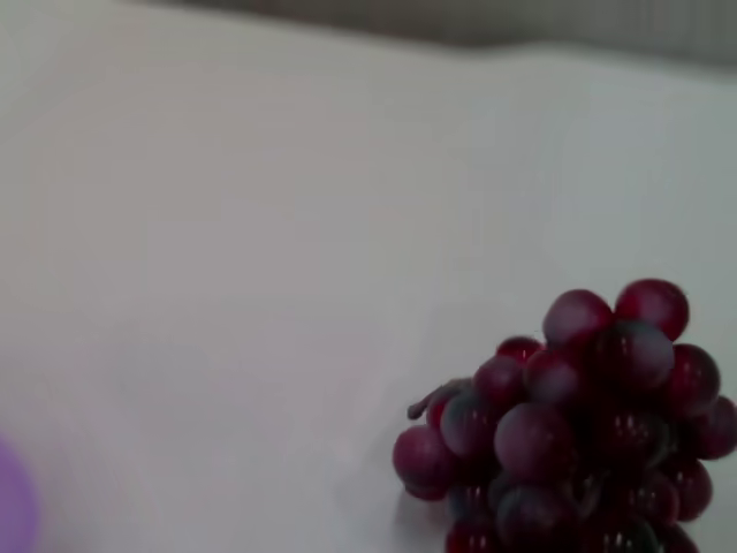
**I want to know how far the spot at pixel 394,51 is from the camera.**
Close to 47.2 cm.

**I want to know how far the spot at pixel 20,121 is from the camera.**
Close to 40.1 cm.

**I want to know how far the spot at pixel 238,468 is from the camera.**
Close to 25.0 cm.

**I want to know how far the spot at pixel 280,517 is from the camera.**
Close to 23.7 cm.

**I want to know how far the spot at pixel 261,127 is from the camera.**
Close to 40.6 cm.

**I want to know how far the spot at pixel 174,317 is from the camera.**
Close to 30.0 cm.

